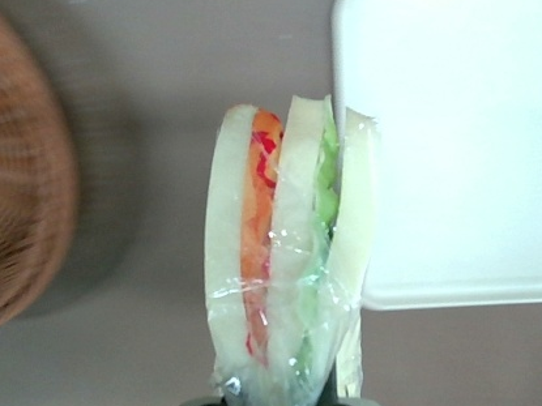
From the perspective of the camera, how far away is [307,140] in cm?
14.8

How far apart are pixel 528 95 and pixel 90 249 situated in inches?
14.62

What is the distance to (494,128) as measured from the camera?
1.219ft

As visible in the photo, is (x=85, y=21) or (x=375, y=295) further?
(x=375, y=295)

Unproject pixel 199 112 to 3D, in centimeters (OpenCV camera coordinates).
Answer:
(-5.4, -6.8, 39.4)

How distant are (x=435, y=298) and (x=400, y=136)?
147mm

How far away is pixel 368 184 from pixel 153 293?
0.344m

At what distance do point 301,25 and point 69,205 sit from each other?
0.206 meters

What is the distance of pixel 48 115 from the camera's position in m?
0.345

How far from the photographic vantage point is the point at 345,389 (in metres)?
0.147

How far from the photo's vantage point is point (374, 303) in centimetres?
43.2

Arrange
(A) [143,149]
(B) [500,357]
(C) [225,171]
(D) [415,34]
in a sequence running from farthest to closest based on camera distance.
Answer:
(B) [500,357]
(A) [143,149]
(D) [415,34]
(C) [225,171]

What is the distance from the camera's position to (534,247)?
1.313 ft

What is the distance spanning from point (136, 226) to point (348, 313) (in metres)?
0.324

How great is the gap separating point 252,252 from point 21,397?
0.463m

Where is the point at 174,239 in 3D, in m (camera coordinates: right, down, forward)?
(-0.079, 0.030, 0.431)

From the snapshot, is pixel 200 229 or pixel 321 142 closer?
pixel 321 142

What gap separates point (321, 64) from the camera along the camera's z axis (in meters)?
0.373

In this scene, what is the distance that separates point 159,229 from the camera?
42.9cm

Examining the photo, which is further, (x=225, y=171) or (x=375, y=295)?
(x=375, y=295)

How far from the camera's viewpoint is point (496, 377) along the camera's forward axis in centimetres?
44.8

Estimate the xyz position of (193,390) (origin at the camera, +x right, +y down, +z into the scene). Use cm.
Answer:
(-7.1, 17.6, 48.1)

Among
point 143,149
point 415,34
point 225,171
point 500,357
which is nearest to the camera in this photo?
point 225,171
